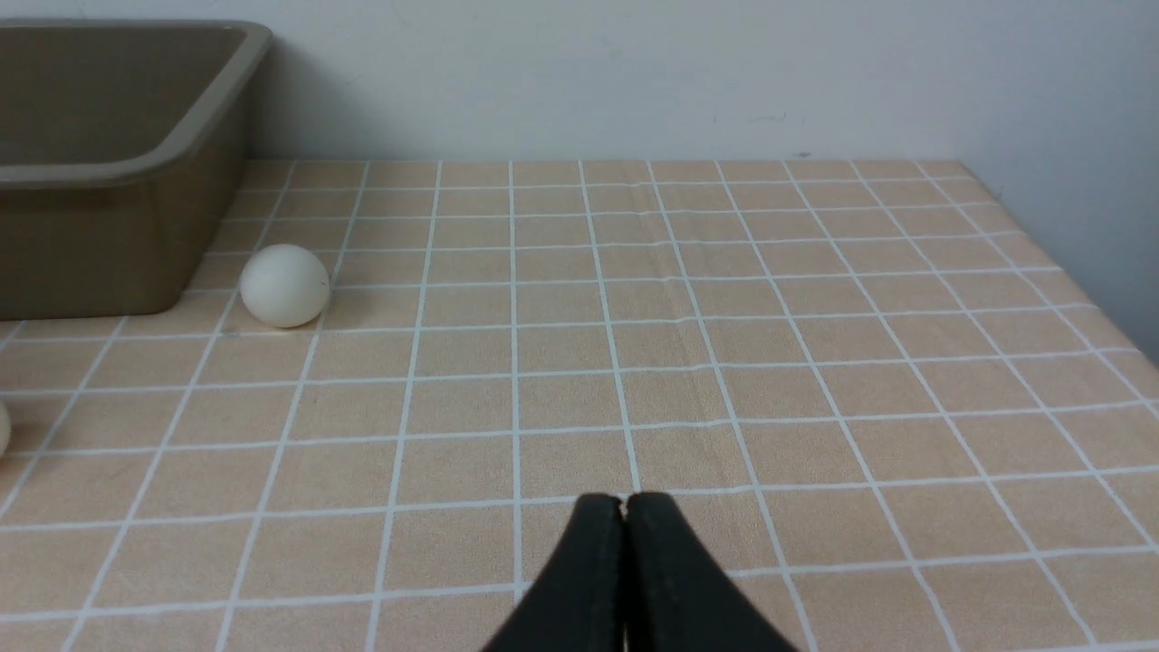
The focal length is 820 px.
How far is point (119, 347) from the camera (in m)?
0.399
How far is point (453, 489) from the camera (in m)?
0.328
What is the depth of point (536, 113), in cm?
55.3
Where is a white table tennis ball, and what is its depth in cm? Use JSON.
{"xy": [283, 274], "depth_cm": 39.1}
